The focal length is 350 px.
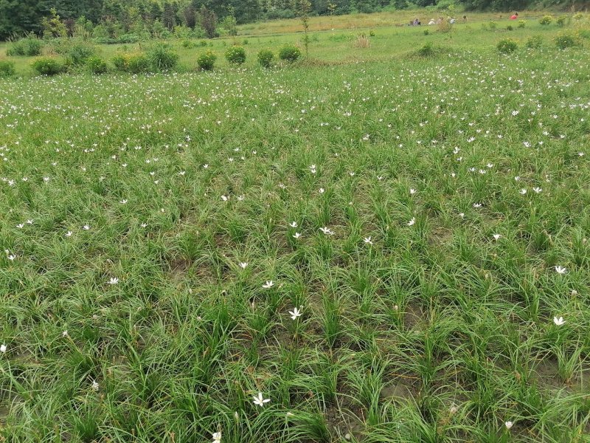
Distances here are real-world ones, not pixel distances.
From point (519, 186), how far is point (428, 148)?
1833mm

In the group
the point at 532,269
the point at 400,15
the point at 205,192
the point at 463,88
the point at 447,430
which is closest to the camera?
the point at 447,430

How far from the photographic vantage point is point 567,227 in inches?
148

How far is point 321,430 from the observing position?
6.96ft

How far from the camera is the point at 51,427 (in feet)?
7.08

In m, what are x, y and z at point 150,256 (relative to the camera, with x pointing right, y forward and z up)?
(-1.54, 3.67, -0.37)

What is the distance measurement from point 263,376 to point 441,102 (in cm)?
860

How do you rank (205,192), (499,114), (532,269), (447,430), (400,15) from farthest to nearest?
1. (400,15)
2. (499,114)
3. (205,192)
4. (532,269)
5. (447,430)

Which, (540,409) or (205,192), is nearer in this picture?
(540,409)

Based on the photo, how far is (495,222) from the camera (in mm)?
4062

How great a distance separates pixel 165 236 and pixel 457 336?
325 centimetres

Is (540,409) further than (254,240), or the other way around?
(254,240)

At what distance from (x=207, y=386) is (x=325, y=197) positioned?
2803mm

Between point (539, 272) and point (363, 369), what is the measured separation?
2.00 m

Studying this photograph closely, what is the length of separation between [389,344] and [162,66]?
21335 millimetres

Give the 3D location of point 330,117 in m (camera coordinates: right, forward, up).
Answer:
(0.84, 8.09, 2.43)

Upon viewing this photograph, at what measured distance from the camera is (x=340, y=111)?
8656mm

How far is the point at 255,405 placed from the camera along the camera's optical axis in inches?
88.3

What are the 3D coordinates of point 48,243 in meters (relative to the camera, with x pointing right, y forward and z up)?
(-2.85, 3.99, -0.25)

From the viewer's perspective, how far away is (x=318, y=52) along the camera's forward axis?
81.5ft

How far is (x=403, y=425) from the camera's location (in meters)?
2.04

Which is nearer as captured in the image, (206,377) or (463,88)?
(206,377)

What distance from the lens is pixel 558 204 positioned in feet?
13.0
